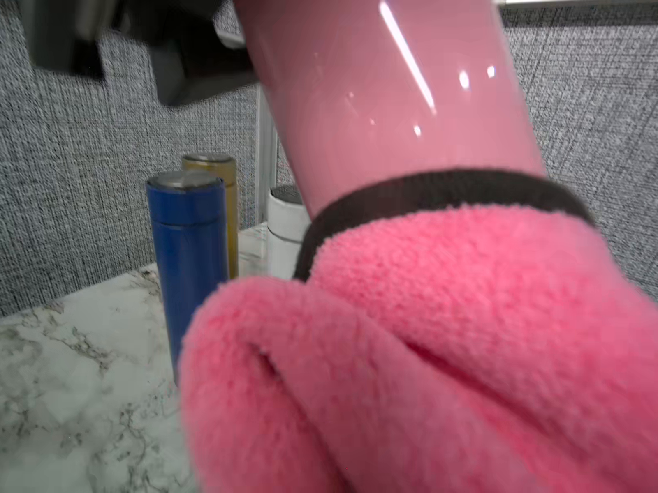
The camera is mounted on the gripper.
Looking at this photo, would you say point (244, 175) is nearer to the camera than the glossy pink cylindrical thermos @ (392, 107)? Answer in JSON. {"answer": false}
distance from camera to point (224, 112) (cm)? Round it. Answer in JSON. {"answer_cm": 60}
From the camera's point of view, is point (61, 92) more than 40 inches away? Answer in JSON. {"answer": false}
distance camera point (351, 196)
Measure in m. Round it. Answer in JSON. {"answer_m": 0.06}
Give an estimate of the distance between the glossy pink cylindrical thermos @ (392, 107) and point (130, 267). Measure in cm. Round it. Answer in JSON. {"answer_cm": 62}
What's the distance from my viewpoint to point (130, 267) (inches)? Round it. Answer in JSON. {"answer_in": 21}
